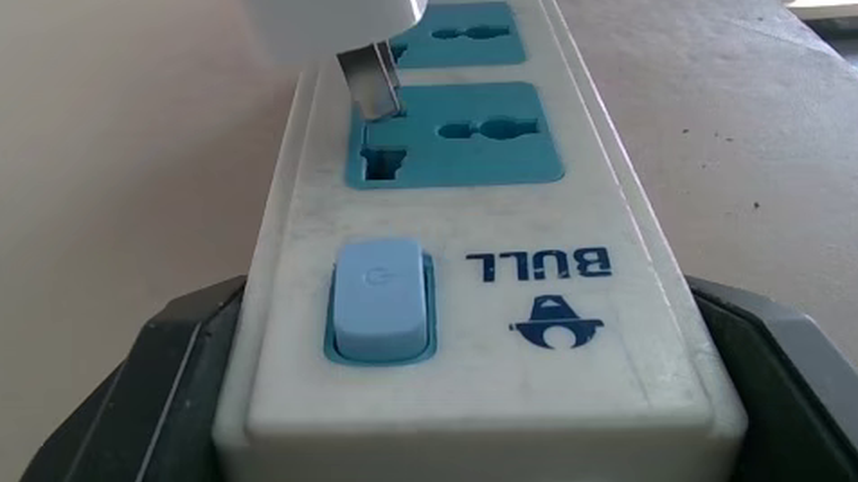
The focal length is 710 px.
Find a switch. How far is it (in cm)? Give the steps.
Position in the image: (378, 281)
Endpoints: (332, 304), (426, 298)
Apparent size = √((426 − 332)² + (304 − 298)²) = 94 px
Actual size ≈ 1.1 cm
Distance from the camera = focal length × actual size ÷ apparent size = 710 × 1.1 ÷ 94 = 8.3 cm
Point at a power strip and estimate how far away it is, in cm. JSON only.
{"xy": [565, 401], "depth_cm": 7.4}
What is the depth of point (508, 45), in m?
0.15
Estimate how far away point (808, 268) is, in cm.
13.2
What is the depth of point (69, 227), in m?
0.16
